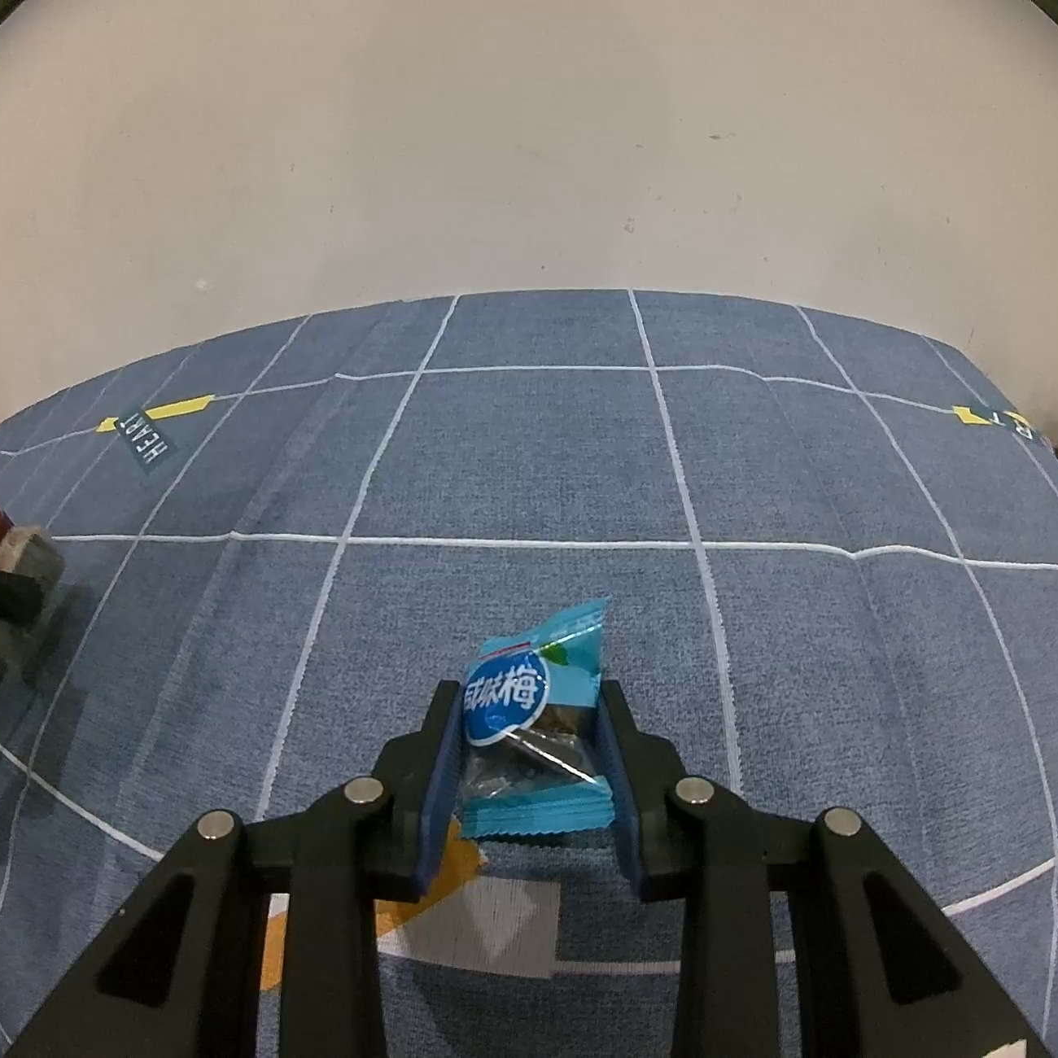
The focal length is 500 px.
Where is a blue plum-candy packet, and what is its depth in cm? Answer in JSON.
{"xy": [533, 684], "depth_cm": 10.2}
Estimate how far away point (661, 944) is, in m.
0.085
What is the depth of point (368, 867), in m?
0.063
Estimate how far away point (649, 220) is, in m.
0.275
